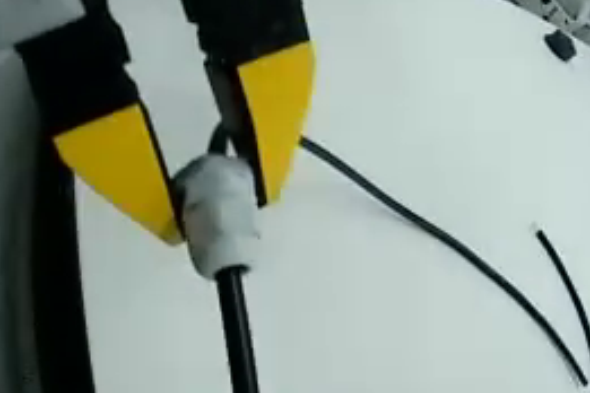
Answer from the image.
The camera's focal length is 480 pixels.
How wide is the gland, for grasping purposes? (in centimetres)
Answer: The gland: about 1.9 centimetres.
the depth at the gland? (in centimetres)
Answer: Depth: 11.3 centimetres.
